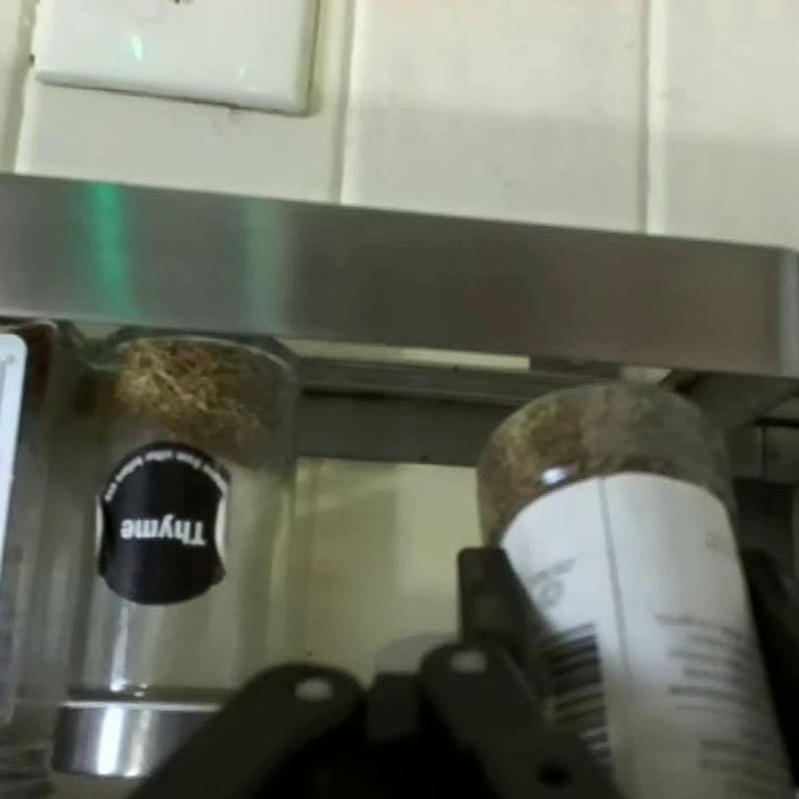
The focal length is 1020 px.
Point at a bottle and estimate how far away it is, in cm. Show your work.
Pixel: (185, 409)
Opposite edges: (91, 551), (278, 563)
Size in pixels = sqrt((278 - 91)^2 + (563 - 551)^2) = 187 px
True size ≈ 3.6 cm
Depth = focal length * true size / size in pixels = 1020 * 3.6 / 187 = 19.6 cm
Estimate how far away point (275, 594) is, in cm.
20.7
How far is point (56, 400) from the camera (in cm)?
20.1
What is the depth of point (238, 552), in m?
0.198
